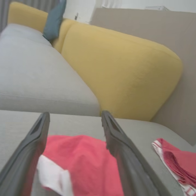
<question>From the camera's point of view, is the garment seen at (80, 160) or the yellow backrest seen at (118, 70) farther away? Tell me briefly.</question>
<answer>The yellow backrest, I'd say.</answer>
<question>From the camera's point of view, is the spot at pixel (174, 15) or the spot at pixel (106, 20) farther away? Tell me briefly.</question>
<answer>The spot at pixel (106, 20), I'd say.</answer>
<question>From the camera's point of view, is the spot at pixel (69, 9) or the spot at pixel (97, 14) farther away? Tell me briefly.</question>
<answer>The spot at pixel (69, 9), I'd say.</answer>
